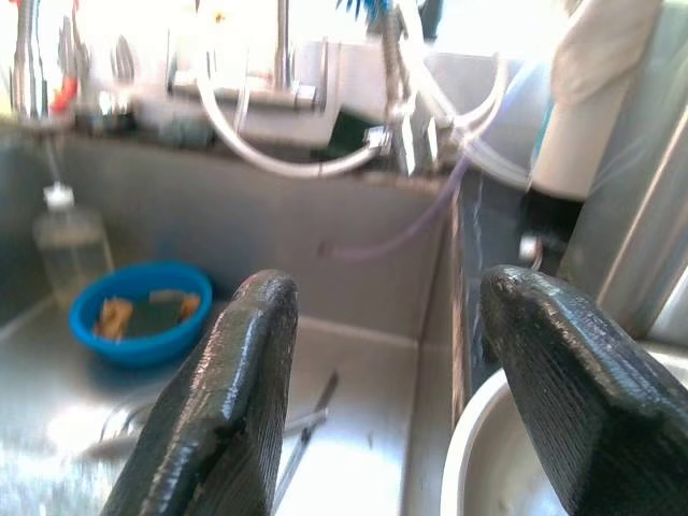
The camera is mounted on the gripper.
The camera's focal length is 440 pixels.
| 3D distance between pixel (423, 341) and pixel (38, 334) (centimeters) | 49.5 |
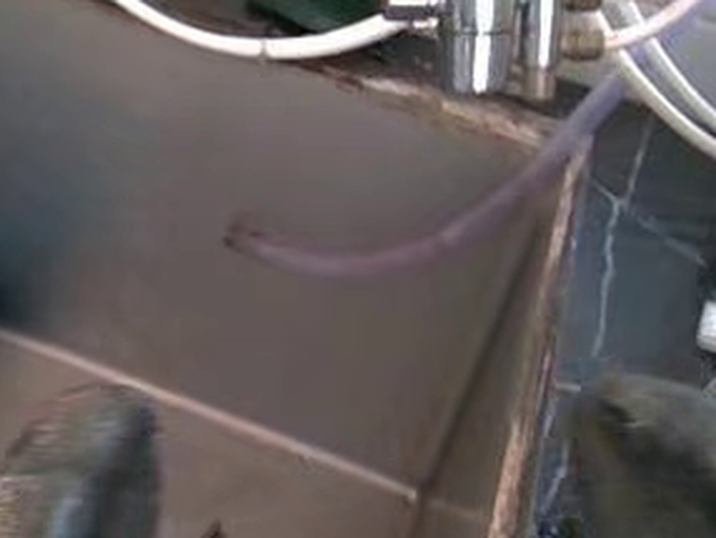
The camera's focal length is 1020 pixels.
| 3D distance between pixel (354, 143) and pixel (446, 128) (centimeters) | 4.4 |
